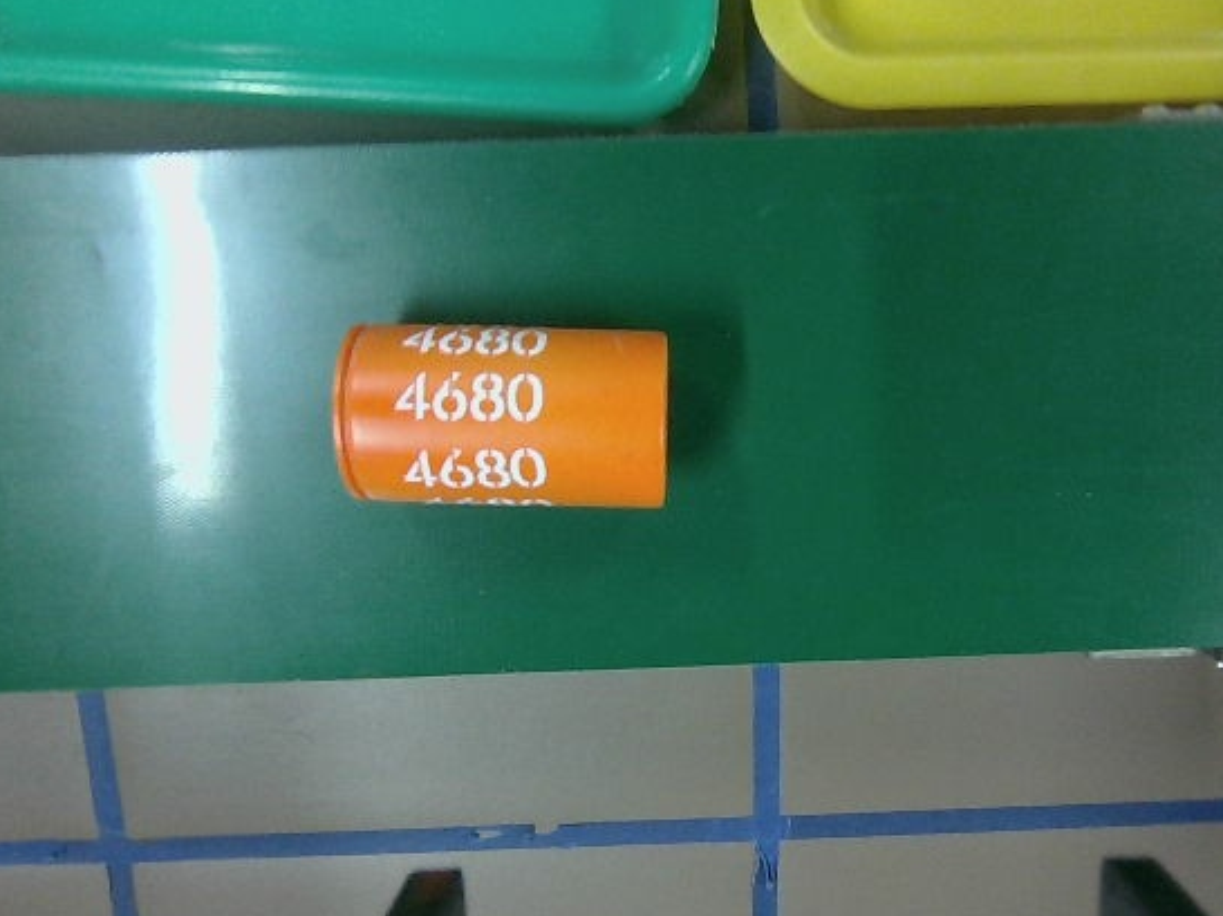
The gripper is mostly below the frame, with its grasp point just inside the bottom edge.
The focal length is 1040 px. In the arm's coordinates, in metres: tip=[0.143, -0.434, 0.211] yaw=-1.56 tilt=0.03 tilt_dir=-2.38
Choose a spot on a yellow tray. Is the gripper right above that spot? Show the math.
Yellow tray: at (865, 39)
Spot straight below the gripper: (729, 640)
Gap right in the picture ≈ 0.049 m
Gap up in the picture ≈ 0.182 m
Picture right, in the arm's axes = (cos(yaw), sin(yaw)) = (cos(-1.56), sin(-1.56)) = (0.011, -1.000)
Picture up, in the arm's axes = (-sin(yaw), cos(yaw)) = (1.000, 0.011)
Move = gap right × picture right + gap up × picture up = 0.049 × (0.011, -1.000) + 0.182 × (1.000, 0.011) = (0.183, -0.047) m
Goal = tip + move = (0.143, -0.434) + (0.183, -0.047) = (0.326, -0.481) m
Length of the move = √(0.183² + (-0.047)²) = 0.189 m
Lined up (within 0.02 m)? 0.189 ≥ 0.02, so no
